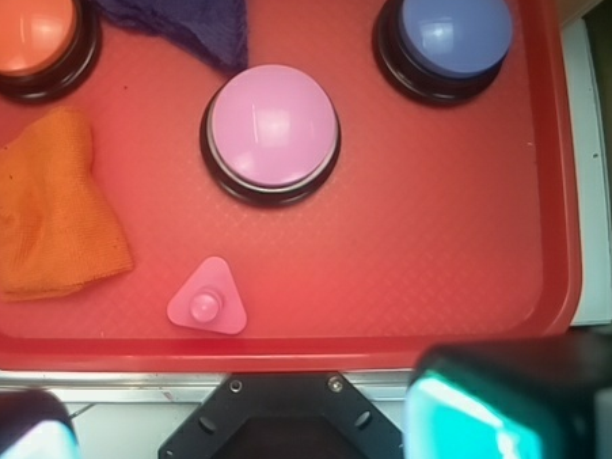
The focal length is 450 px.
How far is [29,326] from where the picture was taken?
253 mm

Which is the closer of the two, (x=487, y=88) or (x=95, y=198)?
(x=95, y=198)

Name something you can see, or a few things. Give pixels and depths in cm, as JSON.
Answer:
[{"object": "purple rag", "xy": [182, 4], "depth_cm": 27.6}, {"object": "pink peg", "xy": [206, 299], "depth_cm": 26.1}, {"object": "lavender button", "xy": [453, 22], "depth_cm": 28.1}, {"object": "pink button", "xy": [272, 126], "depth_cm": 25.7}]

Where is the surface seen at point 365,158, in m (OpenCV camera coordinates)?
(0.038, -0.046, 0.297)

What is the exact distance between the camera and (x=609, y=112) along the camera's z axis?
0.322 meters

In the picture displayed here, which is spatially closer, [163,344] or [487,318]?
[163,344]

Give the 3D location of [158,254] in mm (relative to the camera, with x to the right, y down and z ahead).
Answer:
(-92, 15, 273)

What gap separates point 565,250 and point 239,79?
230mm

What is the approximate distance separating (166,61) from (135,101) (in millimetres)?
33

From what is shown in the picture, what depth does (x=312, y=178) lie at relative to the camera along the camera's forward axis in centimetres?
26.6

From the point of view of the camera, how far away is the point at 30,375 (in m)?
0.252

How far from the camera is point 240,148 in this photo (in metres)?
0.254

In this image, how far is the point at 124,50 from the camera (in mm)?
284

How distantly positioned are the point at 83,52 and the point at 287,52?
12.9 cm

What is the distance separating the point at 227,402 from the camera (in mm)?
249

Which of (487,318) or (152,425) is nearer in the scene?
(152,425)

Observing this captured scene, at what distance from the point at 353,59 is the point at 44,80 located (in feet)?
0.649

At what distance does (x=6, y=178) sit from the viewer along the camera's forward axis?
0.255 m
